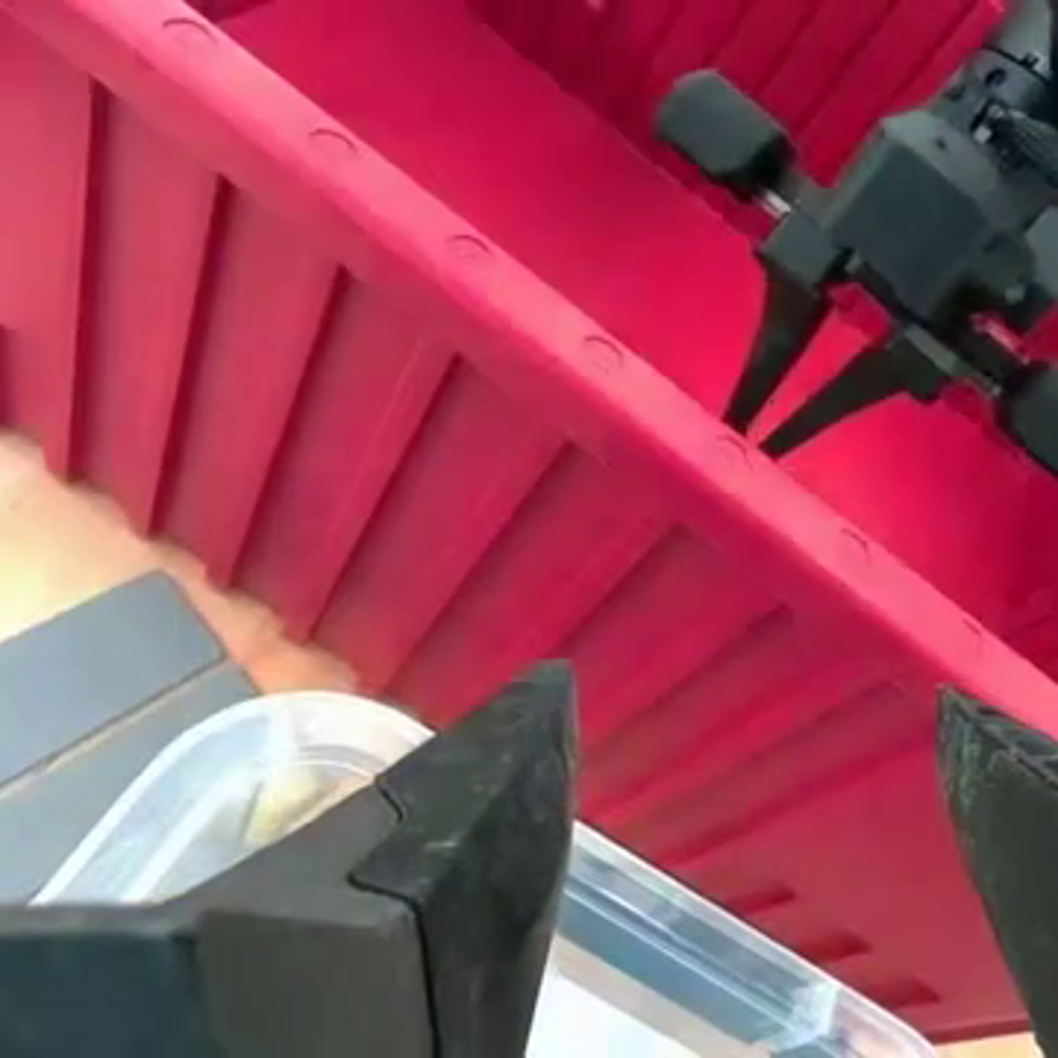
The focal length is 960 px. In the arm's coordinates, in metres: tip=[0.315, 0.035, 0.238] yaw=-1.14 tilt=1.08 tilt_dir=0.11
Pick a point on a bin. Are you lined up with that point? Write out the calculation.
Bin: pixel (289, 248)
Where the gripper would land if lowered straight down: (283, 1034)
Offset right in the picture ~ -0.064 m
Offset up in the picture ~ 0.121 m
Picture right, in the arm's axes = (cos(yaw), sin(yaw)) = (cos(-1.14), sin(-1.14)) = (0.418, -0.909)
Picture up, in the arm's axes = (-sin(yaw), cos(yaw)) = (0.909, 0.418)
Move = offset right * picture right + offset up * picture up = -0.064 * (0.418, -0.909) + 0.121 * (0.909, 0.418) = (0.083, 0.109) m
Target = tip + move = (0.315, 0.035) + (0.083, 0.109) = (0.398, 0.144) m
Distance to move = sqrt(0.083**2 + 0.109**2) = 0.137 m
Lined up (within 0.02 m)? 0.137 >= 0.02, so no
